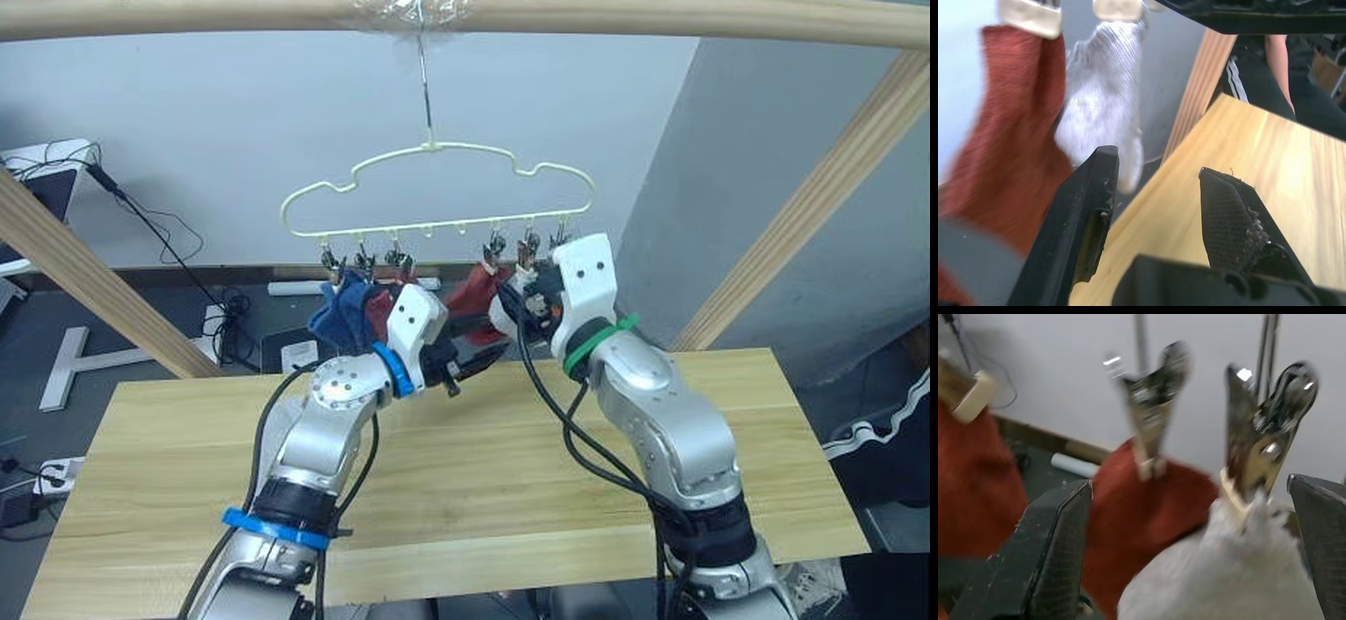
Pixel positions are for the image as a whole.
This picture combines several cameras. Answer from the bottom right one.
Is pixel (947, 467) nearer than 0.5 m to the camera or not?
Yep

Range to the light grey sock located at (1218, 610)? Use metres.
0.15 m

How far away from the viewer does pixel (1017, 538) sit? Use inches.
3 in

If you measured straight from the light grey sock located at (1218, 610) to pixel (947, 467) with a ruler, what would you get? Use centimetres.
14 cm

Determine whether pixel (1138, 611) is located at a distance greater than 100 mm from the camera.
Yep

